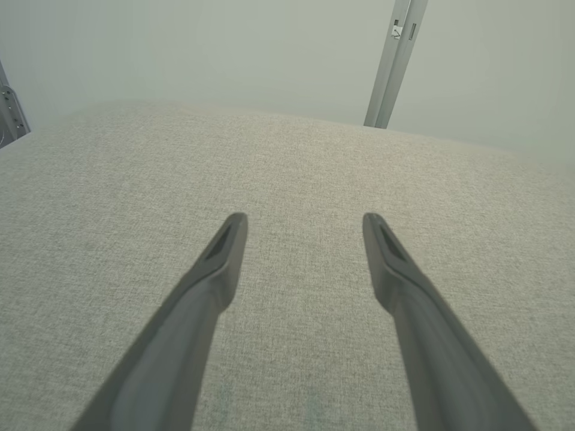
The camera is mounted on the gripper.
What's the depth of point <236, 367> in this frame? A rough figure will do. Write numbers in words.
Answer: seventeen centimetres
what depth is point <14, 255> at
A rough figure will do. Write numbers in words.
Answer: twenty centimetres
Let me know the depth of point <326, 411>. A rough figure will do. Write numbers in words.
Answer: sixteen centimetres
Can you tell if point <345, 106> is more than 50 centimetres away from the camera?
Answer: yes
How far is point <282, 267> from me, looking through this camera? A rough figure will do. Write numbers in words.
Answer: twenty-one centimetres
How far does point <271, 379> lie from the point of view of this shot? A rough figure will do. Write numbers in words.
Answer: sixteen centimetres
